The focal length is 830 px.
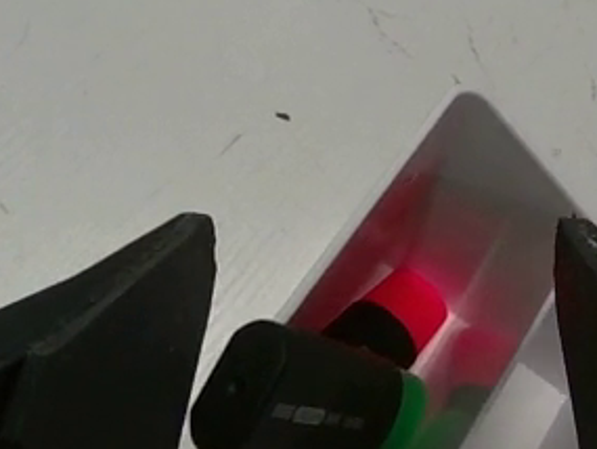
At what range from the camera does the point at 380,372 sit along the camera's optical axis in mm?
187

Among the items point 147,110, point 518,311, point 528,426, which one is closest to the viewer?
point 518,311

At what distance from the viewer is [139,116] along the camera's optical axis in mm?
315

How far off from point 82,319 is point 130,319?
0.62 inches

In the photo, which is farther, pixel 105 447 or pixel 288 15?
pixel 288 15

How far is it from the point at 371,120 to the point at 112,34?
4.16 inches

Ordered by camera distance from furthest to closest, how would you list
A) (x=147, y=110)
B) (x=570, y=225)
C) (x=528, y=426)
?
1. (x=147, y=110)
2. (x=528, y=426)
3. (x=570, y=225)

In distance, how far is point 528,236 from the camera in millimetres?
221

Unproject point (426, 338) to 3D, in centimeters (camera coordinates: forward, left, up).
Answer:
(27.9, -4.3, -3.8)

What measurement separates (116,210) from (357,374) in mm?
156

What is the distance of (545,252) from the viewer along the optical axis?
0.212 meters

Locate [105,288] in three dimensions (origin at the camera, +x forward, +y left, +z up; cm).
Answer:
(11.1, 2.4, -0.8)

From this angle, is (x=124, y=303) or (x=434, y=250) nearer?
(x=124, y=303)

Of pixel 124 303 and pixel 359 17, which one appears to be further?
pixel 359 17

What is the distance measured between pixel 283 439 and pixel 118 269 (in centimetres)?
5.1

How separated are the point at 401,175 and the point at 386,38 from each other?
0.553 ft

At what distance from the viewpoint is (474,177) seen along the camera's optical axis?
0.215 m

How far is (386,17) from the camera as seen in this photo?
34.0 cm

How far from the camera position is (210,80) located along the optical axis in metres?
0.322

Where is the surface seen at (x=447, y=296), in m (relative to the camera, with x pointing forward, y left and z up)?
(0.290, -0.053, -0.025)

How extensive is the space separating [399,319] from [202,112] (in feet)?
0.368

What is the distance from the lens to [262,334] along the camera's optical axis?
14.4cm

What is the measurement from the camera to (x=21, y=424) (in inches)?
3.43
